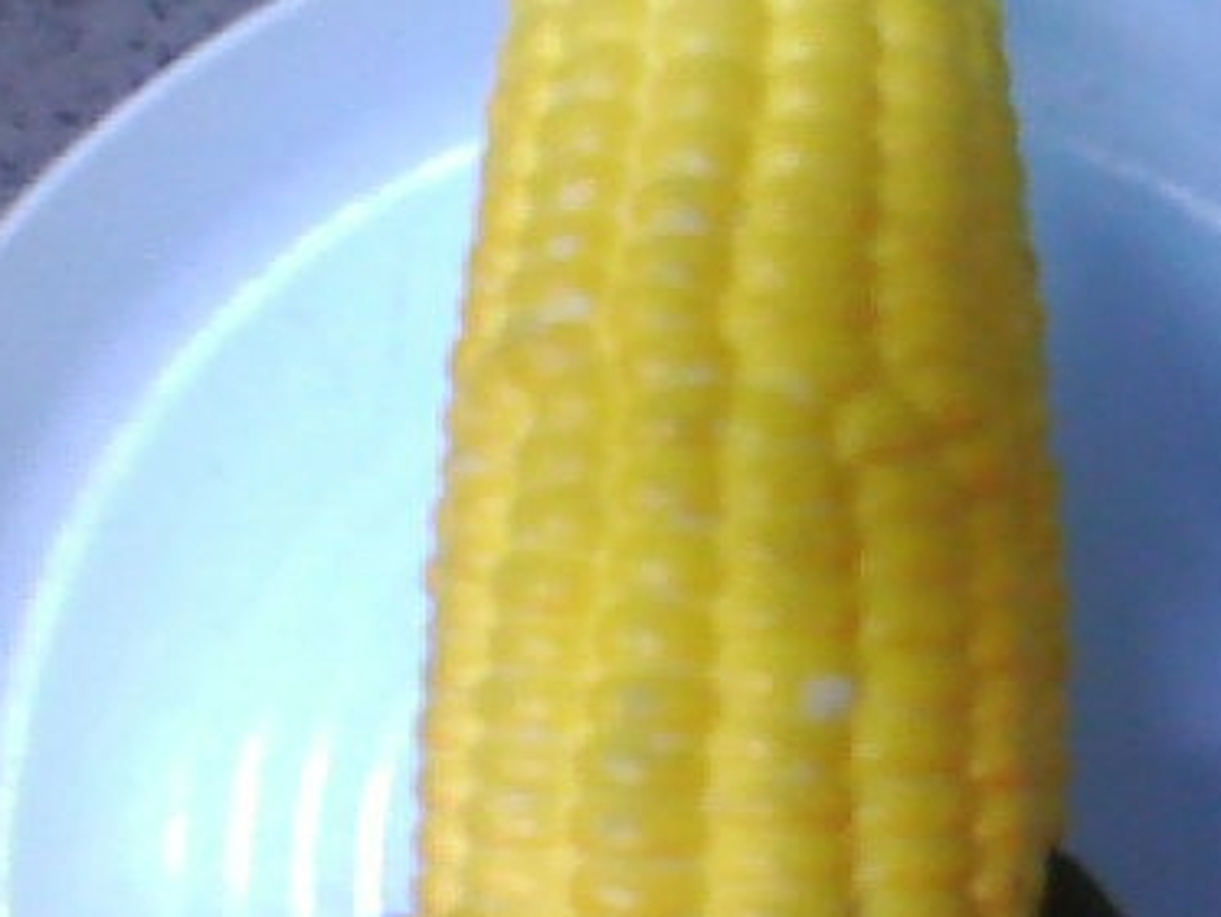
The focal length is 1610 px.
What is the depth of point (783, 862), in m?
0.09
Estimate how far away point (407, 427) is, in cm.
16.6
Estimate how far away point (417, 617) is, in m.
0.16
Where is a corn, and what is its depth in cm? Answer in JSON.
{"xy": [744, 718], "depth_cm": 9.1}
